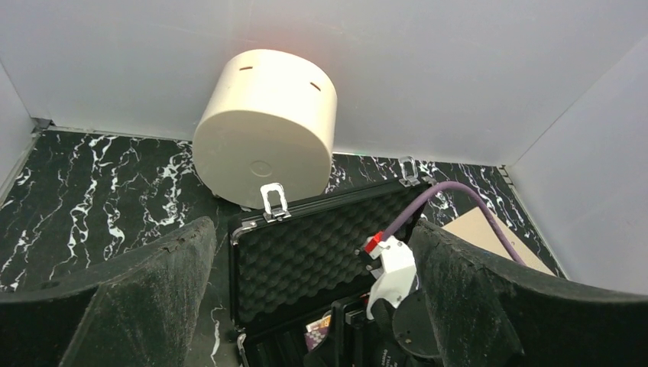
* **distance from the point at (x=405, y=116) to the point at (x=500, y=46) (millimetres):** 233
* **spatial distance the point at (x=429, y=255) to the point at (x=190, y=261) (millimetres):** 89
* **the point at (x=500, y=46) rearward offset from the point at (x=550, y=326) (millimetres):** 604
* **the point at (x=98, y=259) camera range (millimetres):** 517
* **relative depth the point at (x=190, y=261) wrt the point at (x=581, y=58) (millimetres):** -590
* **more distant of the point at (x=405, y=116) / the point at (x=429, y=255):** point at (x=405, y=116)
